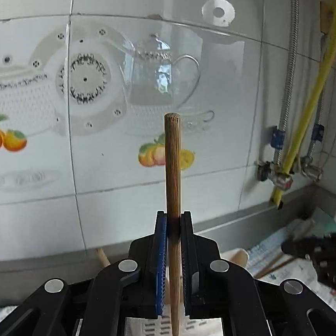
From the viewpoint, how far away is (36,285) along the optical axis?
32.9cm

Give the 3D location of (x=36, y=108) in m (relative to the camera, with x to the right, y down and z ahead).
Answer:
(-0.169, -0.075, 0.267)

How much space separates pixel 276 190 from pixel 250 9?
0.418 metres

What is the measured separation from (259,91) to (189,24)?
19.2cm

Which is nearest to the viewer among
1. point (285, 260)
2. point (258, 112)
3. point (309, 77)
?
point (258, 112)

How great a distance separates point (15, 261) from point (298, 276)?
57.7 centimetres

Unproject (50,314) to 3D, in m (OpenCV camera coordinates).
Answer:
(-0.032, 0.040, 0.050)

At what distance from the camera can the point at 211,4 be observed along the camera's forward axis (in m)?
0.310

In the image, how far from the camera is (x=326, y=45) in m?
0.376

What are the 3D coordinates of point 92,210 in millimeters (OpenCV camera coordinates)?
(-119, 66, 358)

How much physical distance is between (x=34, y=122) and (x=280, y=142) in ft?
1.423

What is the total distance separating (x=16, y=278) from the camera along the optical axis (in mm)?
309

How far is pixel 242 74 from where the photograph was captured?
385 millimetres

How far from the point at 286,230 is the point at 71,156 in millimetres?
575

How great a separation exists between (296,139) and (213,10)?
33.2 centimetres

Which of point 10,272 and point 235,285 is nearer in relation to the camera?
point 235,285

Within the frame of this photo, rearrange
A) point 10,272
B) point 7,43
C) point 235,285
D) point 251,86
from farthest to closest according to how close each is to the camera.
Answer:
point 251,86
point 10,272
point 7,43
point 235,285

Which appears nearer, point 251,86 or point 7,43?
point 7,43

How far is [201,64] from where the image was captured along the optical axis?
13.63 inches

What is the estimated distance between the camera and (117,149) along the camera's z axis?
340mm

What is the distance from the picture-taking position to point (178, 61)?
328 millimetres

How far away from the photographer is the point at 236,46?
35.9 centimetres

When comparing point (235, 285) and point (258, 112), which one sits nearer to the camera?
point (235, 285)
